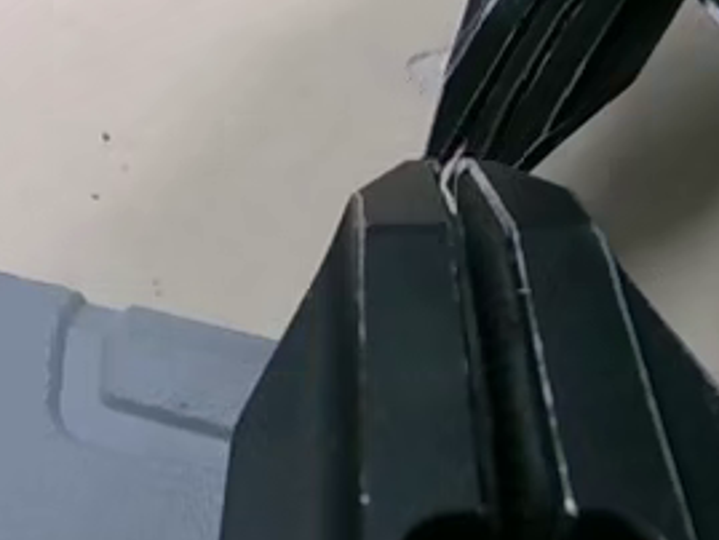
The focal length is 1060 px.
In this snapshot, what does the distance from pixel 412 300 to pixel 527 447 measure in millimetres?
13

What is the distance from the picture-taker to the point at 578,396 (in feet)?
0.21

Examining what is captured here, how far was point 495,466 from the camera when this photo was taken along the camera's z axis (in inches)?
2.41

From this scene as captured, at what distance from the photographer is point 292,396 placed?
6.6 cm

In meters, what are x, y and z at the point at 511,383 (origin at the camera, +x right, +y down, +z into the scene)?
(0.010, 0.007, 0.065)

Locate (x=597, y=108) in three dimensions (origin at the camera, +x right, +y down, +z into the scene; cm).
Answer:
(4.3, -2.9, 18.5)

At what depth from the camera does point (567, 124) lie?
0.595 ft

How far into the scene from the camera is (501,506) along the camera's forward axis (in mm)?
61

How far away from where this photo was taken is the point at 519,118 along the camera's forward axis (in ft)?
0.58

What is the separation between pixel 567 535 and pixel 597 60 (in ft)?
0.44

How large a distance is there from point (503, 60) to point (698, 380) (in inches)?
4.62

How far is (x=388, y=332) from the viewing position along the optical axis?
66 mm

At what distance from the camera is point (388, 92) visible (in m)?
0.25

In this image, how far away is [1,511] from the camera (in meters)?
0.14

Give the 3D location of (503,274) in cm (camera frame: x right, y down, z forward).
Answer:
(1.0, 0.0, 7.2)
